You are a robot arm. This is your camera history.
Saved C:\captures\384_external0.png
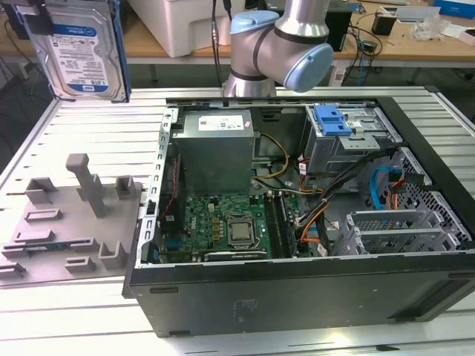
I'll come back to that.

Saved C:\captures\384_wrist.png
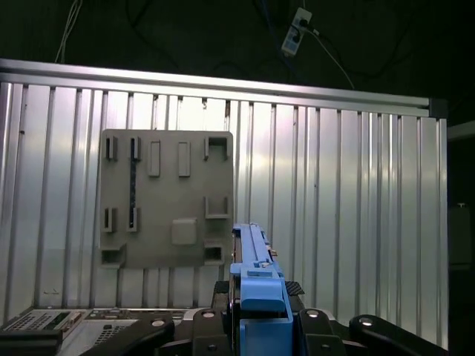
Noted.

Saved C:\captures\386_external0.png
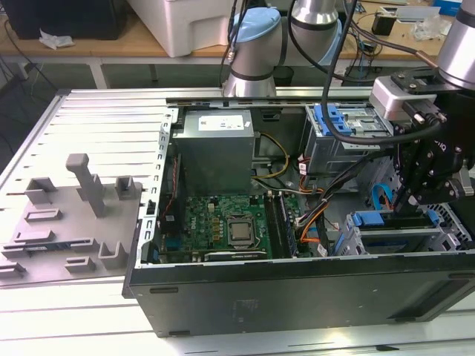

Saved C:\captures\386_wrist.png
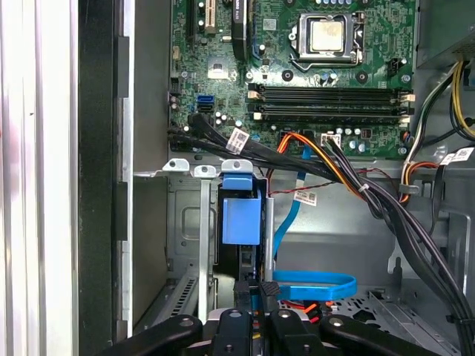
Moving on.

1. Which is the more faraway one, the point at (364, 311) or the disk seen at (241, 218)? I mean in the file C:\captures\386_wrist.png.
It's the point at (364, 311).
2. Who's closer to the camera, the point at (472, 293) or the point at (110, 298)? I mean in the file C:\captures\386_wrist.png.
Pretty sure it's the point at (110, 298).
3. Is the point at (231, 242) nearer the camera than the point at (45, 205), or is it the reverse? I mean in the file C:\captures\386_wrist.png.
The point at (231, 242) sits closer.
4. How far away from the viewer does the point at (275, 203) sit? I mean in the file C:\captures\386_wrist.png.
About 31.9 cm.
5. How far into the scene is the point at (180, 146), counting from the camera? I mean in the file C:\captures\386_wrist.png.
I'd estimate 30.5 cm.
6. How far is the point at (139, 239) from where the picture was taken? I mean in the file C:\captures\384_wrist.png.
It's about 45.8 cm away.
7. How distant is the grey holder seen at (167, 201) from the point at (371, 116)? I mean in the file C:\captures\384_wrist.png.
It's about 39.3 cm.
